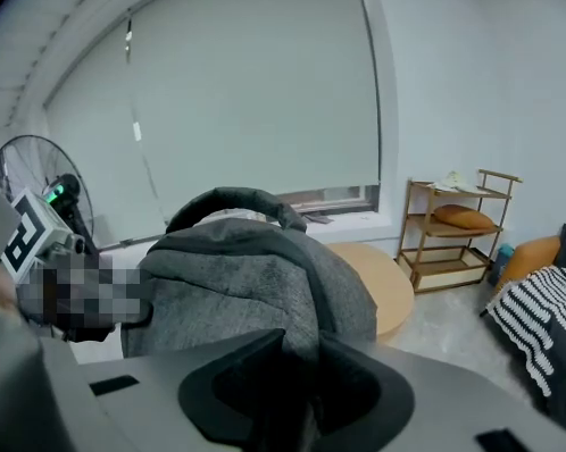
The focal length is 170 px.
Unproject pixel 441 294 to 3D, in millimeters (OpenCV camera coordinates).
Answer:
(1208, 502, 943)

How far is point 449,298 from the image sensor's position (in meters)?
0.887

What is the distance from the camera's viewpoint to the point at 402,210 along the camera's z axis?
3.687ft

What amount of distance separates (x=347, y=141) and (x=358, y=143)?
0.091 m

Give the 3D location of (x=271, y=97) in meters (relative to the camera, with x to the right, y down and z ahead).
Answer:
(-0.100, -0.940, 1.124)

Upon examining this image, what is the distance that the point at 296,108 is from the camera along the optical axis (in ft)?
3.750

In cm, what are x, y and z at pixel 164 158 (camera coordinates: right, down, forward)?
(-104.6, -61.0, 134.9)

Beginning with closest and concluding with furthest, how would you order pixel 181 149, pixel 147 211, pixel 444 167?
1. pixel 444 167
2. pixel 181 149
3. pixel 147 211

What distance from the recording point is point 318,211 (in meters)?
1.585

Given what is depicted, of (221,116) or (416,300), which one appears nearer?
(416,300)

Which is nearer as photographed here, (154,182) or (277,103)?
(277,103)

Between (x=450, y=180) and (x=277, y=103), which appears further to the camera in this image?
(x=277, y=103)

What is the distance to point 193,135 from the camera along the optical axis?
1.264 metres

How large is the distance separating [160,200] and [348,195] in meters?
1.877

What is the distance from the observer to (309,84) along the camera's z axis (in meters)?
1.065

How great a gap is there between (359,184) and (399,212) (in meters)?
0.389

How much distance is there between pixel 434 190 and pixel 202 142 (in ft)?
5.356

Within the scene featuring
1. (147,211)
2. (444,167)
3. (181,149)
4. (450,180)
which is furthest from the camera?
(147,211)

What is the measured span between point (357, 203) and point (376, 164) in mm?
458

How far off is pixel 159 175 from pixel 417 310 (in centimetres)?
236.3

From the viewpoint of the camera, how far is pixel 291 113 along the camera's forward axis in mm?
1159

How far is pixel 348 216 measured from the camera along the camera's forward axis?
58.35 inches

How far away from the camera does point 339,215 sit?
1.530 meters
